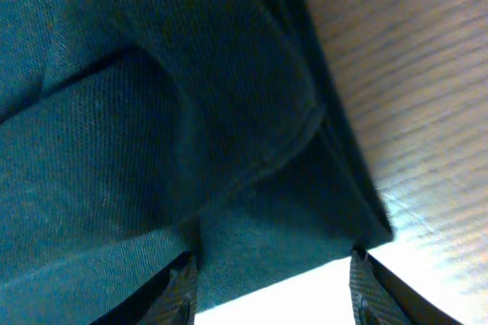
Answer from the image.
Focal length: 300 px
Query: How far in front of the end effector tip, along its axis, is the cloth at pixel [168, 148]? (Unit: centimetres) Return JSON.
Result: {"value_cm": 1.1}
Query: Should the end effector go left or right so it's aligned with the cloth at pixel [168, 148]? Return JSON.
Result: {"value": "left"}
